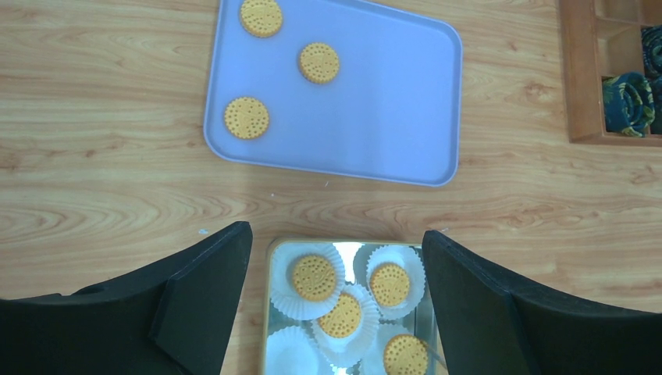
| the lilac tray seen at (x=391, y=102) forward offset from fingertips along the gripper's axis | 28 centimeters |
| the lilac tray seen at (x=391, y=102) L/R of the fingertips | right |
